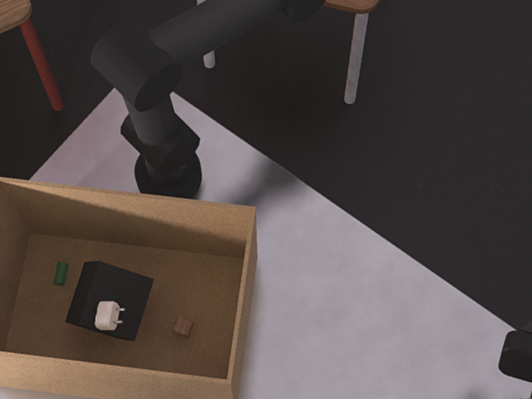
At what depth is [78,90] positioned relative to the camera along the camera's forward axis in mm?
2796

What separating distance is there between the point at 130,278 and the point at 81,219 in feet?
0.442

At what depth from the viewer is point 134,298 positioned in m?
1.611

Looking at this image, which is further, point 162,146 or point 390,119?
point 390,119

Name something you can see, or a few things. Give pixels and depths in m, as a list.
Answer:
- box (110,289): 1.598 m
- cylinder (61,273): 1.716 m

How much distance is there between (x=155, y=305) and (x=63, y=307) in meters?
0.146

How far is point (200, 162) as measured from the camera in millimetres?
1813

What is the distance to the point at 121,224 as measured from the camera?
1.669 meters

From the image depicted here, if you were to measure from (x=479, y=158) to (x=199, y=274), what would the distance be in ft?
3.934

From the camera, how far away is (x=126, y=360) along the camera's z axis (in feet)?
5.516

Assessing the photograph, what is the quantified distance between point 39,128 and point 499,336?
58.14 inches

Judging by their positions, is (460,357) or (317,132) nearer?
(460,357)

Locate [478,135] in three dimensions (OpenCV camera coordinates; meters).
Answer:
(0.542, -0.162, 2.742)

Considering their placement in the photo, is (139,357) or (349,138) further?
(349,138)

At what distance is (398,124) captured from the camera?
2.755 m

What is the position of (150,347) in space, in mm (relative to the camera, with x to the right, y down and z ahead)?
(-182, 233, 1689)

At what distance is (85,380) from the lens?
5.064 feet

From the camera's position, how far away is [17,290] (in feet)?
5.639
